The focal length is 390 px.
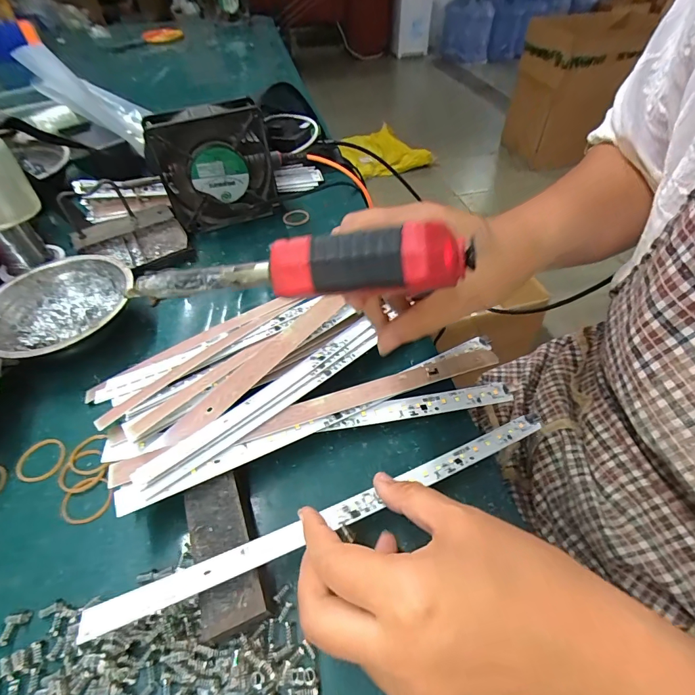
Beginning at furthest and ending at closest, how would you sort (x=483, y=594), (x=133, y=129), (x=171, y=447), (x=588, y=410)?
(x=133, y=129), (x=588, y=410), (x=171, y=447), (x=483, y=594)

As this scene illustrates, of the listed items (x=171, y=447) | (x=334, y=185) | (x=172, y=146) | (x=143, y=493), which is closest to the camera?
(x=143, y=493)

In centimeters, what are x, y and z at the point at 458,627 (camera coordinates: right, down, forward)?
(4.2, 10.6, 14.9)

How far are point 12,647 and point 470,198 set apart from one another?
202.7 cm

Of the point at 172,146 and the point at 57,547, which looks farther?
the point at 172,146

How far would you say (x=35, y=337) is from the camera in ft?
1.149

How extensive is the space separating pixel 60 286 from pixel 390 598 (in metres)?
0.418

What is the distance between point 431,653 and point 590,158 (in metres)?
0.369

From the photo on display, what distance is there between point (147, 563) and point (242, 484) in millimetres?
68

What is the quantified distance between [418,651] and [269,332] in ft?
0.766

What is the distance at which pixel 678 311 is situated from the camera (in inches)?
8.01

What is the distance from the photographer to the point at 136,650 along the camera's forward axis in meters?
0.204

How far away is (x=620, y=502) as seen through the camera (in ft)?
0.834

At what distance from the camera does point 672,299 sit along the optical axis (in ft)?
0.671

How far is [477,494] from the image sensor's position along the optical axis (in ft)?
0.834

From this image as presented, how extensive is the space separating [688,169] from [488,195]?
6.283 feet

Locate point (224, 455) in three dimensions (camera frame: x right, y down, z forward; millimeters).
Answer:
(-79, 69, 253)

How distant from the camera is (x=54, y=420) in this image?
12.07 inches

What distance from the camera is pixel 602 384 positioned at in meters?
0.289

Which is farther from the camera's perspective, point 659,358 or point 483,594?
point 659,358

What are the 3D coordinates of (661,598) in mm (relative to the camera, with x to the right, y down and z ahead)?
(186, 149, 234)

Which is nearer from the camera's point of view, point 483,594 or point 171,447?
point 483,594

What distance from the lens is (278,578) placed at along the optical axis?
225 mm
